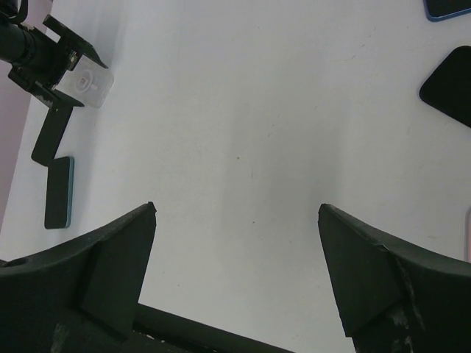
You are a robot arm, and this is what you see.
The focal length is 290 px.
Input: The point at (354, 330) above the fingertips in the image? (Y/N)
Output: N
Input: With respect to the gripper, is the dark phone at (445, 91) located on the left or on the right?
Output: right
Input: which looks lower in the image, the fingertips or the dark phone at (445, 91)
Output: the fingertips
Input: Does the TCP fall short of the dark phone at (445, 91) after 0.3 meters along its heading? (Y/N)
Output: N
